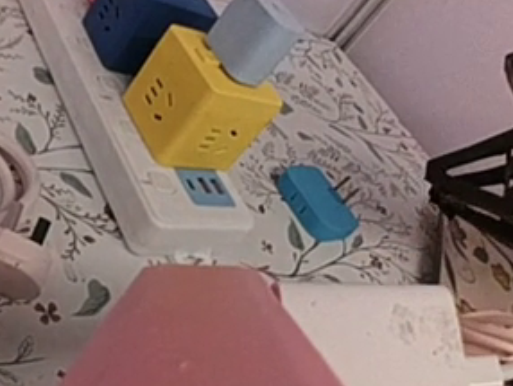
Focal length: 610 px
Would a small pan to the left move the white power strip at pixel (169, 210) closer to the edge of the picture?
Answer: no
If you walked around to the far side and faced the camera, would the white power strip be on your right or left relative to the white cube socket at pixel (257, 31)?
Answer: right
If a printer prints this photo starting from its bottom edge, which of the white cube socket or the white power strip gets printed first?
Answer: the white power strip
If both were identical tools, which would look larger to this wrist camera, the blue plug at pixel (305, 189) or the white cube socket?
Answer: the white cube socket
